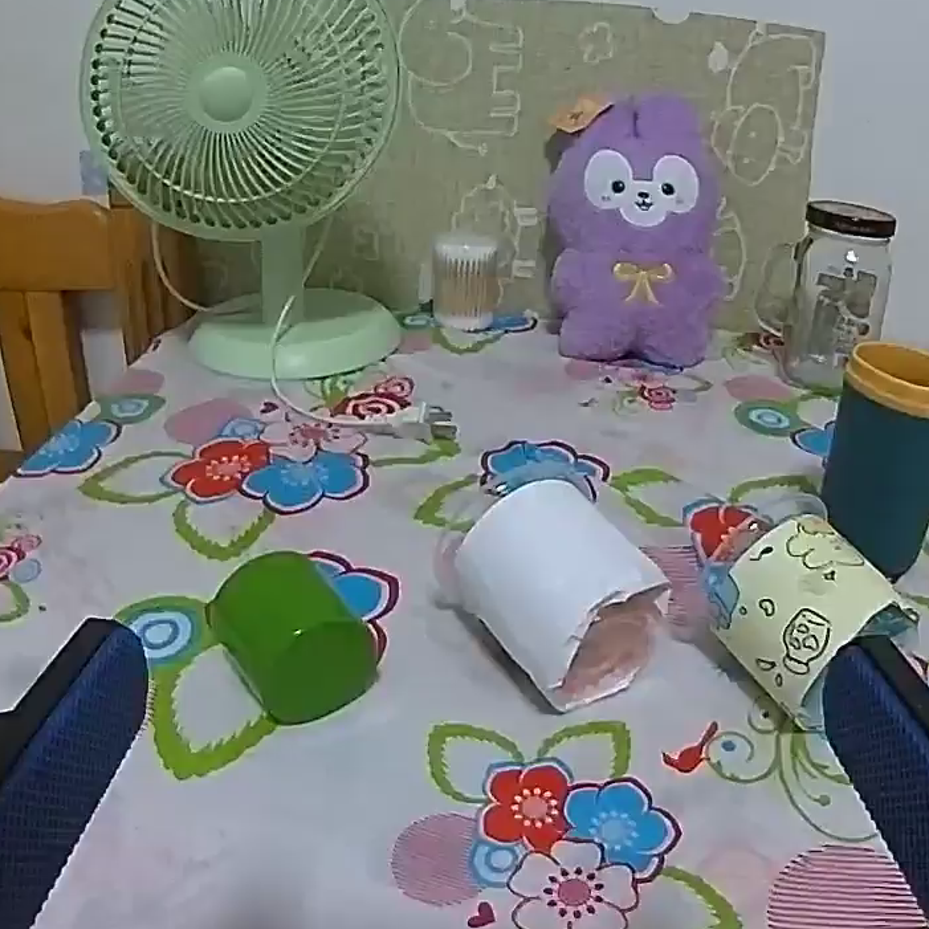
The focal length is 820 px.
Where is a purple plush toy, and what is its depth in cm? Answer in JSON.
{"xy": [638, 195], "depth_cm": 61.6}
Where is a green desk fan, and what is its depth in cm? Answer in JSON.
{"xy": [240, 64], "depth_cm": 46.6}
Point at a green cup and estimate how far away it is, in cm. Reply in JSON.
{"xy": [903, 398], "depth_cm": 34.6}
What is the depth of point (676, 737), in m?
0.289
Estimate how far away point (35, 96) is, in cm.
68.2
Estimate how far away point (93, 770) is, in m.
0.089
